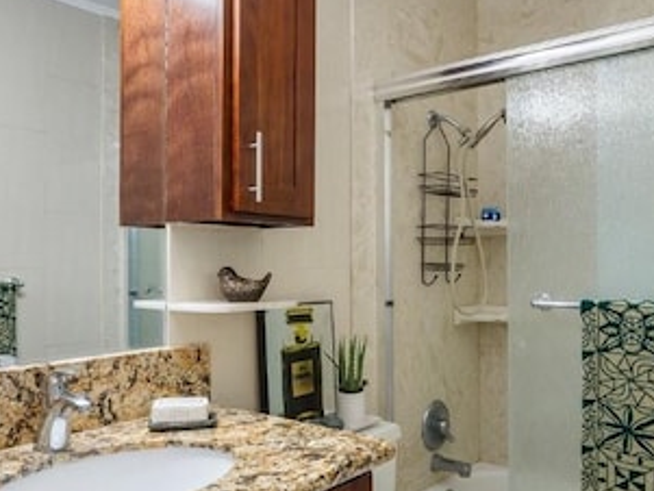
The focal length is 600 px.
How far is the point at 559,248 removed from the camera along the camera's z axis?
1.82 metres

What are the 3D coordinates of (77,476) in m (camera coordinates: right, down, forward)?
(-0.45, 0.42, 1.10)

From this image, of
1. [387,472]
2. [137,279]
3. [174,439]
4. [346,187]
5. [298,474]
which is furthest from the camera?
[346,187]

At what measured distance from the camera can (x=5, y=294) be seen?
4.04 feet

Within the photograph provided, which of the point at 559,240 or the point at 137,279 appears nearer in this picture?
the point at 137,279

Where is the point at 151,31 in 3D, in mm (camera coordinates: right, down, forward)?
(-419, -512, 1492)

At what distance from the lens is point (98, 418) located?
1.31 metres

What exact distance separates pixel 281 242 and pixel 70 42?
756 millimetres

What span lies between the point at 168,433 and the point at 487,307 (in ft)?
5.55

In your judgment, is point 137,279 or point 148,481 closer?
point 148,481

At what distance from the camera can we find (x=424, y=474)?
229 centimetres

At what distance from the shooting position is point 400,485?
86.1 inches

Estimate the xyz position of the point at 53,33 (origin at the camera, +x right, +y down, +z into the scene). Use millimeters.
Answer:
(-580, -449, 1335)

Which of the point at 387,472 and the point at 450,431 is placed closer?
the point at 387,472

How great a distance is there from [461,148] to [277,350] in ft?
4.41

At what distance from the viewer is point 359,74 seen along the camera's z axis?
212cm

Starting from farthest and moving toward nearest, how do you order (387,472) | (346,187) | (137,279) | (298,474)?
(346,187)
(387,472)
(137,279)
(298,474)

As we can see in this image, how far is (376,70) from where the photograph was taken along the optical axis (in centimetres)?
220

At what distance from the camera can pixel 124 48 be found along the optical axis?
4.76 feet

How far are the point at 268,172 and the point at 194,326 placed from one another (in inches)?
17.3

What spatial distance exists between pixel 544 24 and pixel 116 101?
194cm

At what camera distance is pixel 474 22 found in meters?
2.78

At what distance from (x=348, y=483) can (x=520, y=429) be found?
0.99 metres
